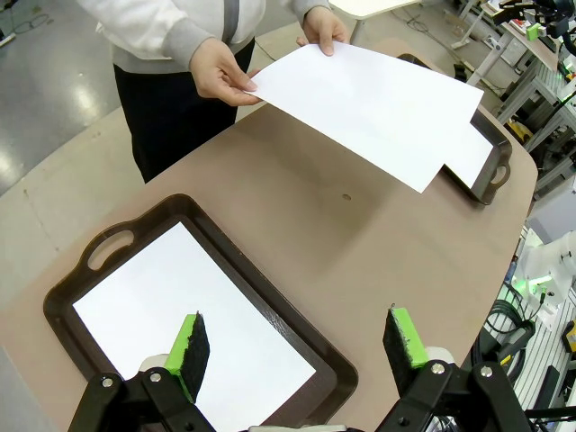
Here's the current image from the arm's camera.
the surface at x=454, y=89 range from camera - 39 cm
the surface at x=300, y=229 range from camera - 52 cm
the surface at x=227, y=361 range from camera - 41 cm
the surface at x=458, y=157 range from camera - 66 cm
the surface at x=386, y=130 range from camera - 36 cm
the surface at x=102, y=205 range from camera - 138 cm
